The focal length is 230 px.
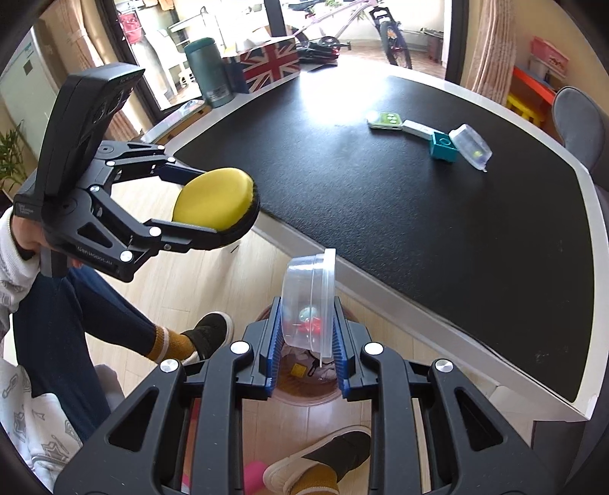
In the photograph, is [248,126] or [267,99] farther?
[267,99]

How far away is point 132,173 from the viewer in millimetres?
157

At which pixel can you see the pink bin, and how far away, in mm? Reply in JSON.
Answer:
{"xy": [304, 396], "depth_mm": 372}

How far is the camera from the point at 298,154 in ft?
0.868

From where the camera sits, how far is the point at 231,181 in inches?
6.86

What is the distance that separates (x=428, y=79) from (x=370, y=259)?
487mm

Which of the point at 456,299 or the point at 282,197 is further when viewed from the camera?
the point at 282,197

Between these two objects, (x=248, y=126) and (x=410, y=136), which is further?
(x=248, y=126)

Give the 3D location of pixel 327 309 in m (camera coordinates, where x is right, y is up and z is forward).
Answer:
(0.010, -0.027, 0.097)

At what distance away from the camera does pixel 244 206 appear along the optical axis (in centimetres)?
16.4

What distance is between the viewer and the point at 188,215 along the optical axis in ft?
0.537

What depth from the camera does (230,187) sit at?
0.560 feet

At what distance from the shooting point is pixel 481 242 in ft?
0.568

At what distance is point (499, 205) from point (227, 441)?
292 mm

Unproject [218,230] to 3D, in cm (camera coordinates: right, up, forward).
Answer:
(-6.1, 1.2, 15.8)

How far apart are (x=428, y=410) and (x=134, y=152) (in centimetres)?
26.5

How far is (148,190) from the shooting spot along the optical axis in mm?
1047

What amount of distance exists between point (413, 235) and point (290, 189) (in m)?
0.127
